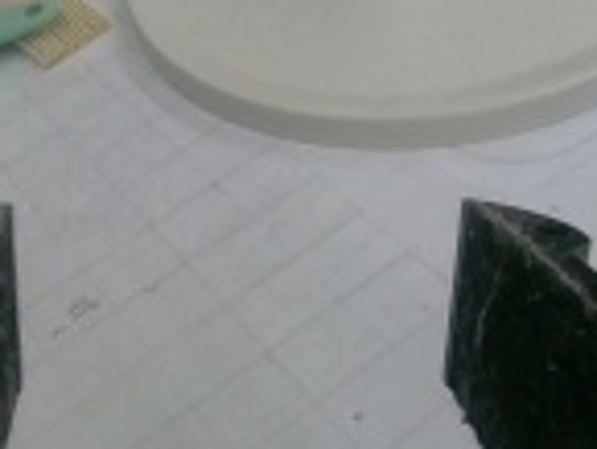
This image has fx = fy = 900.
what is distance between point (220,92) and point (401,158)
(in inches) Looks like 2.4 inches.
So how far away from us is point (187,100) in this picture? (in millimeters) Roughly 297 millimeters from the viewpoint.
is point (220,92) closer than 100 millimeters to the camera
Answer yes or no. no
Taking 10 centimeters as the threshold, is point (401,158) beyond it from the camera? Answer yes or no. yes
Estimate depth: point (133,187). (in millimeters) It's roughly 275 millimeters from the lens.
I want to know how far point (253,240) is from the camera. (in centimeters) It's 25.5 centimeters away.
